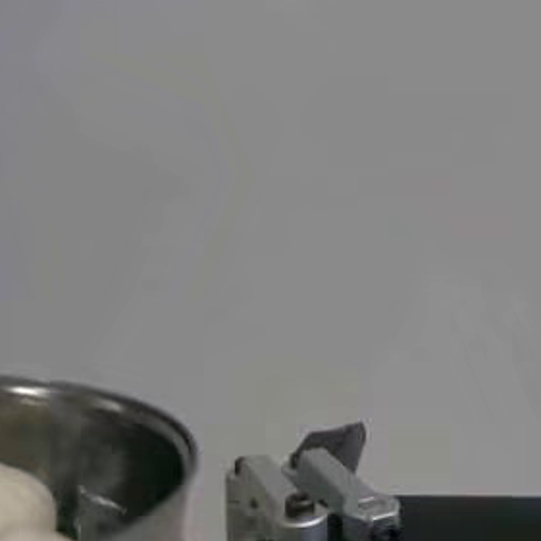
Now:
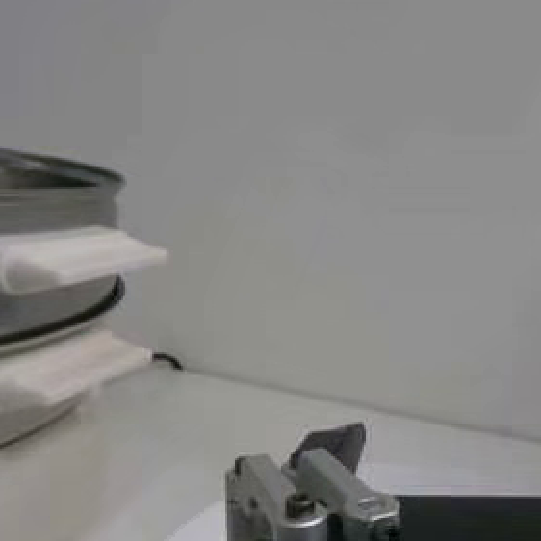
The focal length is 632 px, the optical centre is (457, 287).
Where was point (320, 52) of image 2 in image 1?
[428, 252]
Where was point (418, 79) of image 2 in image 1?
[536, 285]
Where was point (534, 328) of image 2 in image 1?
out of view
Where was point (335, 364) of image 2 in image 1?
out of view
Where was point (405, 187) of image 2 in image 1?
[519, 405]
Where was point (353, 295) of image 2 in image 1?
hidden
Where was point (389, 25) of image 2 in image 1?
[505, 226]
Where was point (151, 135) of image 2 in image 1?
[249, 330]
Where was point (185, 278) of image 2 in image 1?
hidden
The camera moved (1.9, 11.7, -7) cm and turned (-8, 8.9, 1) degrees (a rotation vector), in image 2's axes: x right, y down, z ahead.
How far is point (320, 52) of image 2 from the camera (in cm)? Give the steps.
In image 1: (428, 252)
Lens distortion: small
Without the rotation = (428, 252) rotated by (8, -8.9, -1) degrees = (325, 162)
Shift in y = 162 − 52 = 110 px
Pixels from centre = 162 − 287 = -125 px
Depth = (focal length × move down − pixels from centre × move ahead) ÷ shift = (632 × 11.7 − (-125) × (-7)) ÷ 110 = (7394.4 − 875) ÷ 110 = 6519.4 ÷ 110 = 59.3 cm
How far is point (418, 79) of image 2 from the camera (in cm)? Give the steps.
In image 1: (536, 285)
Lens distortion: small
Without the rotation = (536, 285) rotated by (8, -8.9, -1) degrees = (437, 196)
Shift in y = 196 − 79 = 117 px
Pixels from centre = 196 − 287 = -91 px
Depth = (focal length × move down − pixels from centre × move ahead) ÷ shift = (632 × 11.7 − (-91) × (-7)) ÷ 117 = (7394.4 − 637) ÷ 117 = 6757.4 ÷ 117 = 57.8 cm
